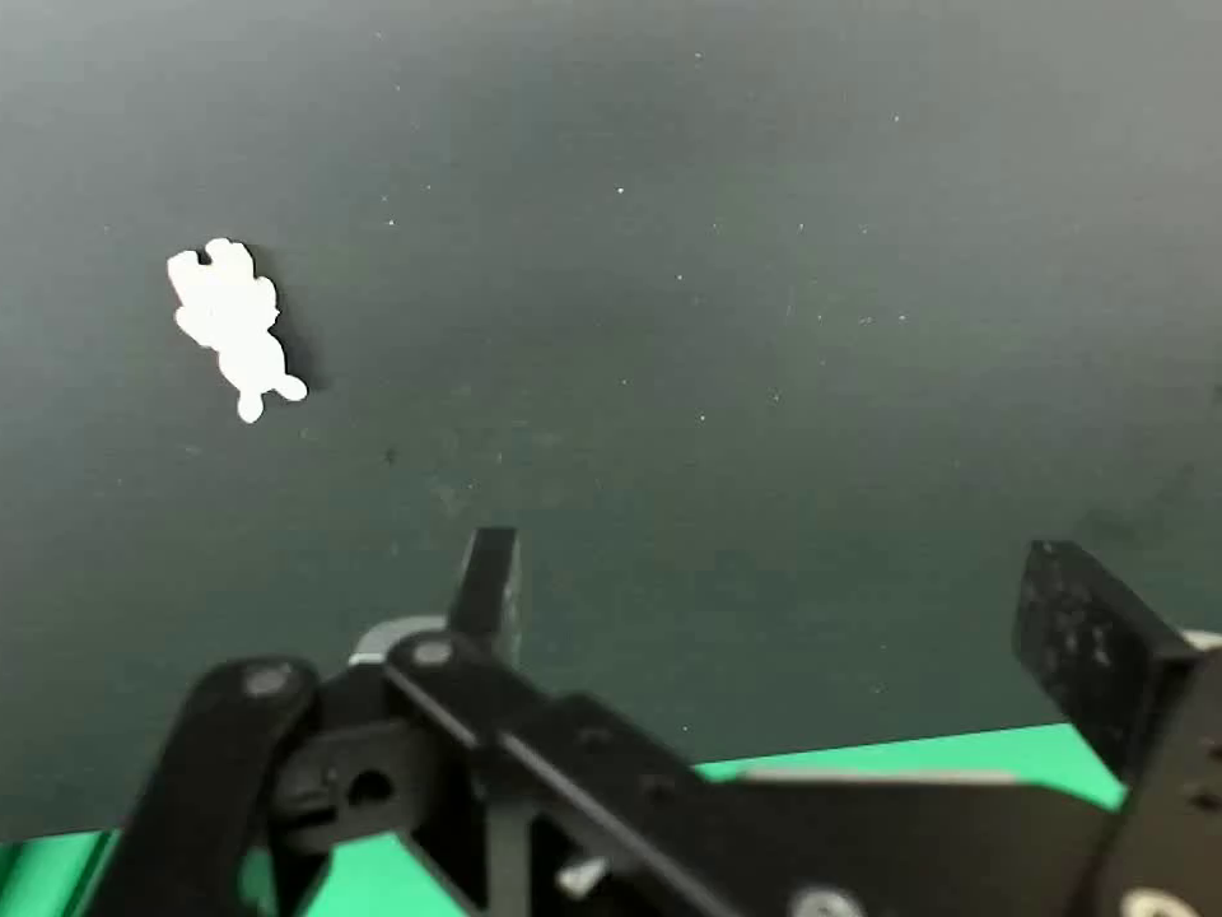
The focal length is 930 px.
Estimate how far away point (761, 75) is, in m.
0.463
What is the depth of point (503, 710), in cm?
10.1
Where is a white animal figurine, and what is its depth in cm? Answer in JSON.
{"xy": [228, 297], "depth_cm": 49.3}
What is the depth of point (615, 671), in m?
0.703
